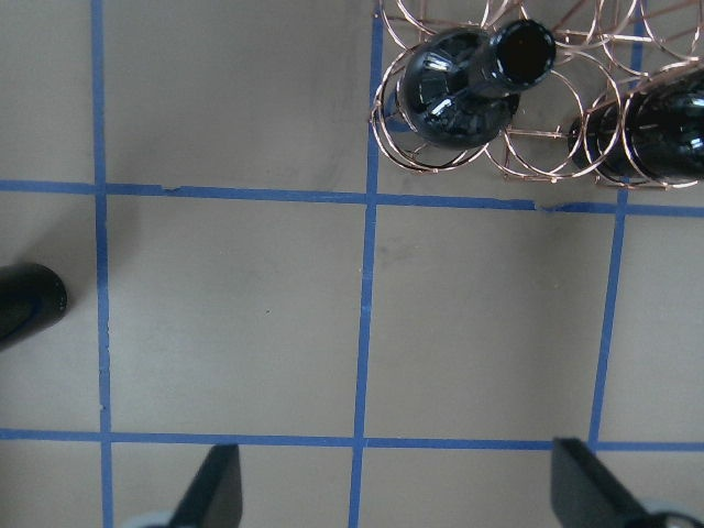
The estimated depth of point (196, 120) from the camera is 0.456m.
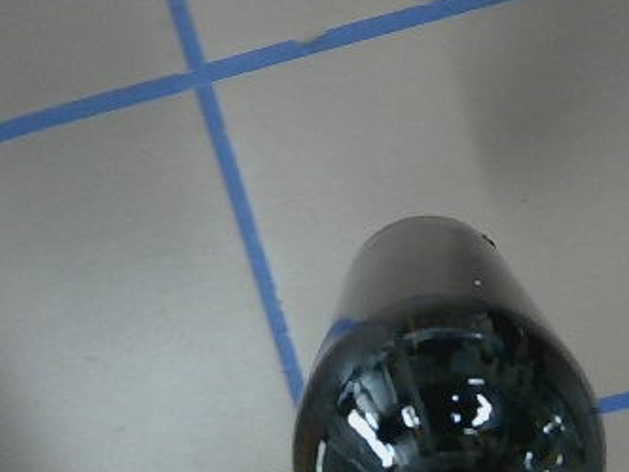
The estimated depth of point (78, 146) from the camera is 0.499m.
